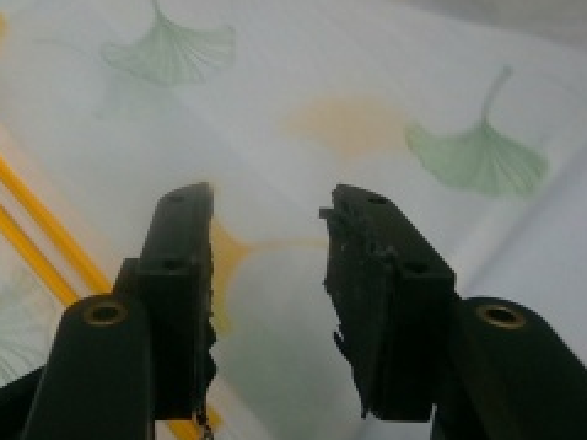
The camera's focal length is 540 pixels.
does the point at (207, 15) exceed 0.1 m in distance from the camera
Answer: Yes.
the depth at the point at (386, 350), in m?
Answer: 0.081
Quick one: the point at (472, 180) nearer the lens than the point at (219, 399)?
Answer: No.
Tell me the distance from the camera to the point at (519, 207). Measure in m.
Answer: 0.225
